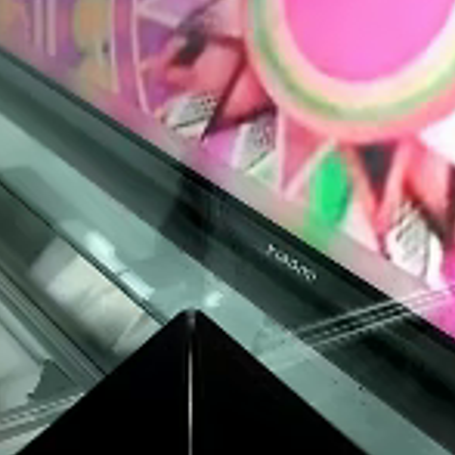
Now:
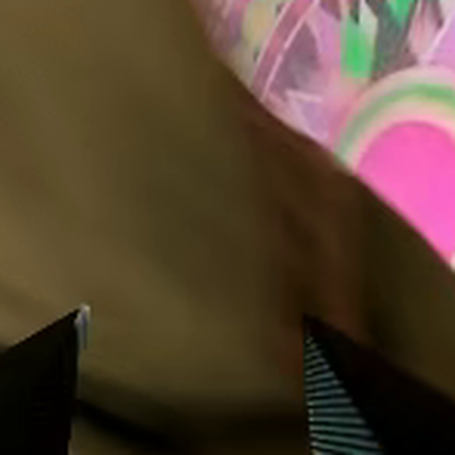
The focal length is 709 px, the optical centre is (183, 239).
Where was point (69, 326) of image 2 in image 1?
on the gripper
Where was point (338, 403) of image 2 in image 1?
on the gripper
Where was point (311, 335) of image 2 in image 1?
on the gripper
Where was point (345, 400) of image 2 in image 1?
on the gripper
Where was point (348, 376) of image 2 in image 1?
on the gripper
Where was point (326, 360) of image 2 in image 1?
on the gripper
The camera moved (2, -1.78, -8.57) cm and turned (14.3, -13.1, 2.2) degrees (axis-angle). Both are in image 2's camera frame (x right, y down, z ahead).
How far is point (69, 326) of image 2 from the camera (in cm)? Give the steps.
Same point in image 1: it moves with the camera, so can't triangulate
Depth ≈ 18.5 cm
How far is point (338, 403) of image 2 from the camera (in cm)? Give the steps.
Same point in image 1: it moves with the camera, so can't triangulate
Depth ≈ 16.4 cm
